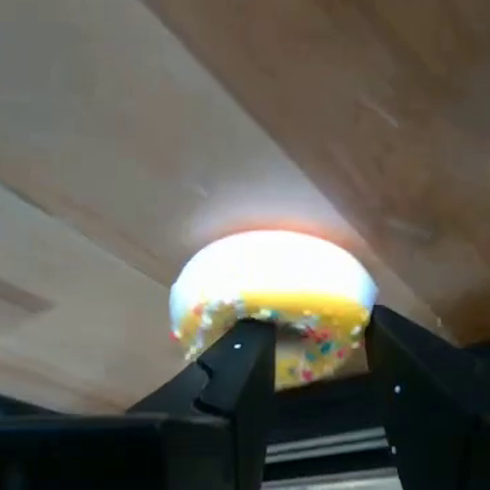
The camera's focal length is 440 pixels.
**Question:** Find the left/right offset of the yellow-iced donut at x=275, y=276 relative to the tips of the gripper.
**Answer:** Lining my fingers up with the yellow-iced donut at x=275, y=276 takes a sideways move of 1.3 cm left.

